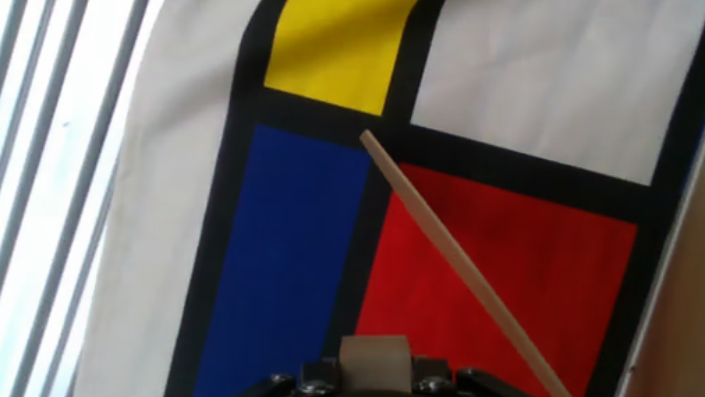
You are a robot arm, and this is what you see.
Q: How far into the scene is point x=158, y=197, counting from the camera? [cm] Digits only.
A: 45.0
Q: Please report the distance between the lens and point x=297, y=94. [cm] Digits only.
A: 42.7
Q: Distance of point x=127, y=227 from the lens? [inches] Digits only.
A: 17.9
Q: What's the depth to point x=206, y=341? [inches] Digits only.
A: 18.2
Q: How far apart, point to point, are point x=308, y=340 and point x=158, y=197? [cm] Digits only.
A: 14.7
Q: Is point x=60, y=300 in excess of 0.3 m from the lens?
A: Yep.
